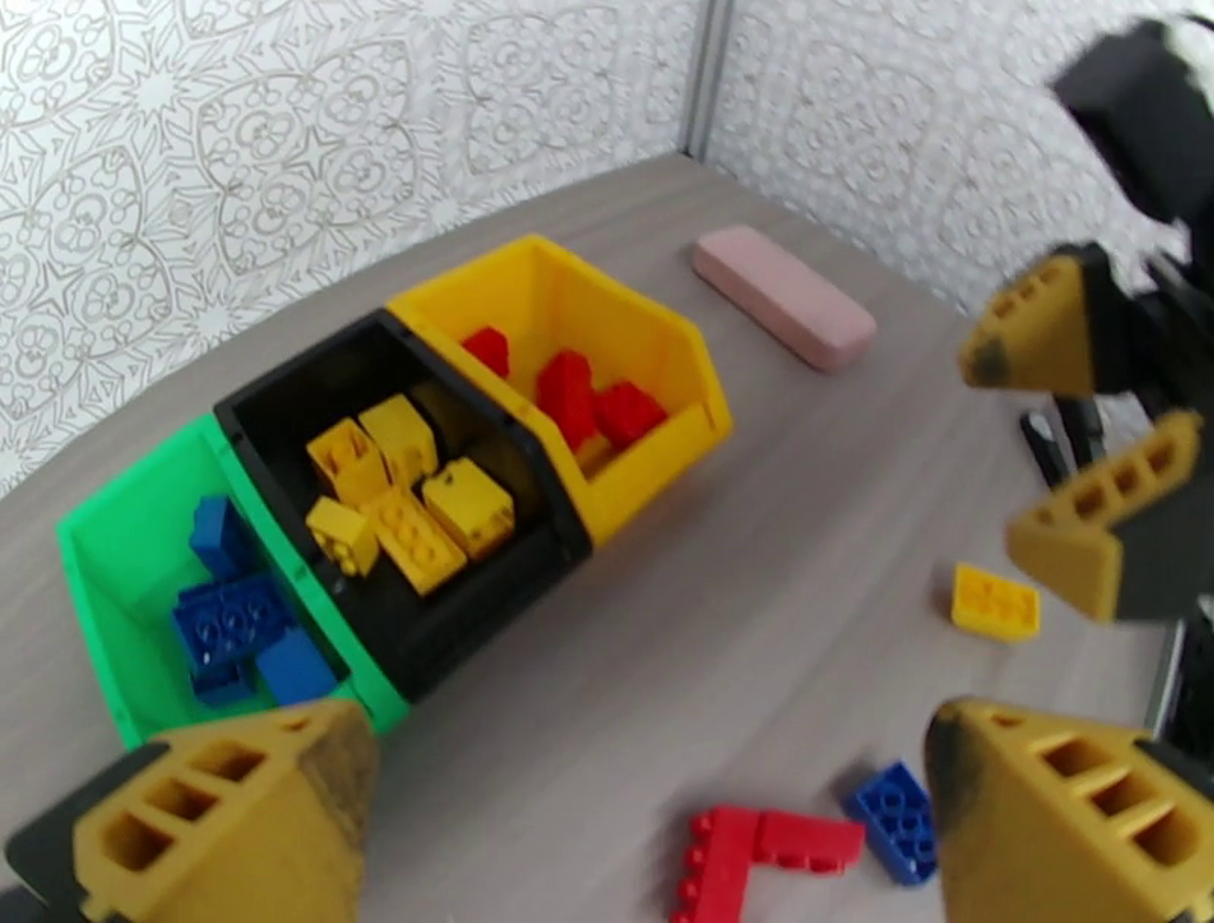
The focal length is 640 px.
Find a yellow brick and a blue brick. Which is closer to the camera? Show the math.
Yellow brick: at (462, 495), depth ≈ 31.7 cm
Blue brick: at (891, 805), depth ≈ 24.8 cm
Depths: 24.8 < 31.7
Closer: blue brick
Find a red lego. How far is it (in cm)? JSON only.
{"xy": [562, 386], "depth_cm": 37.8}
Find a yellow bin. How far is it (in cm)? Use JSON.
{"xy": [528, 290], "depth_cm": 42.3}
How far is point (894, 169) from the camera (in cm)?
60.2
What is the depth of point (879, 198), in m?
0.63
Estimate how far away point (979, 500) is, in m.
0.40
